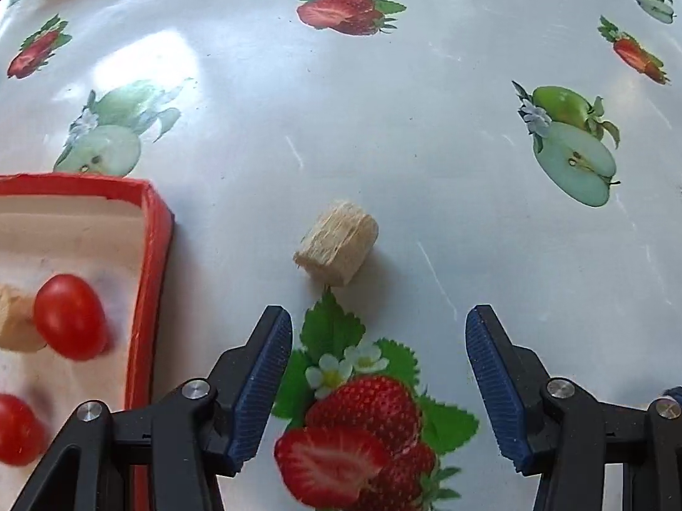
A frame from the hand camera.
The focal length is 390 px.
Could you tell me how far apart the small beige chunk seen at <339, 240> and the red-rimmed tray seen at <61, 206> really are? (in cm) Number only. 13.7
Do you know how wide the small beige chunk seen at <339, 240> is? (in cm) Number only. 2.2
